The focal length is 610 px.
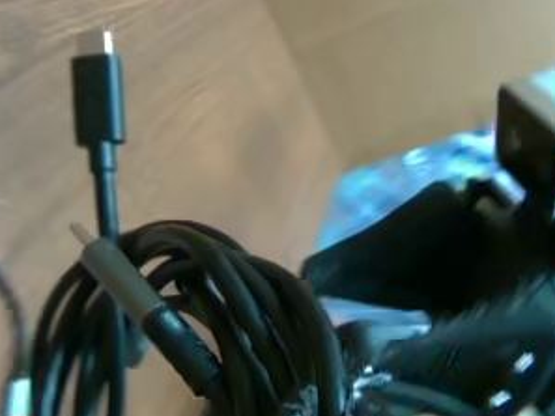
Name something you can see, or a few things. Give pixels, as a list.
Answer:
- plugs (99, 83)
- tangled cables (225, 327)

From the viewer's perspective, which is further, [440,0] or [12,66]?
[440,0]

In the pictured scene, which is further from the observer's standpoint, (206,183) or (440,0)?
(440,0)

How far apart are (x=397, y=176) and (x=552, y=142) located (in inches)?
32.67

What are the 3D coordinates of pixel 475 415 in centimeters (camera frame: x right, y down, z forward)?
(7.5, 7.9, 22.4)

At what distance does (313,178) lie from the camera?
0.864 metres

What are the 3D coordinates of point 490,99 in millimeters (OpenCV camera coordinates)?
(330, -168, 908)

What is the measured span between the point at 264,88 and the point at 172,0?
0.187m

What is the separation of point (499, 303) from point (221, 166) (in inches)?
18.03

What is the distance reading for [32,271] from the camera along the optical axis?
0.395m

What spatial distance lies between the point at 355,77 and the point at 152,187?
0.507 meters

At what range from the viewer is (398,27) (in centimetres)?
88.5

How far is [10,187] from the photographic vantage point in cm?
39.9

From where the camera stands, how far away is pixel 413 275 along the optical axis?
26.5 centimetres

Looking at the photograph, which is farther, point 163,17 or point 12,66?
point 163,17

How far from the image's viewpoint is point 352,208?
1078 mm

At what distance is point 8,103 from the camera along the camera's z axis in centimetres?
41.8

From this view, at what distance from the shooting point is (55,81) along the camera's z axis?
1.519ft
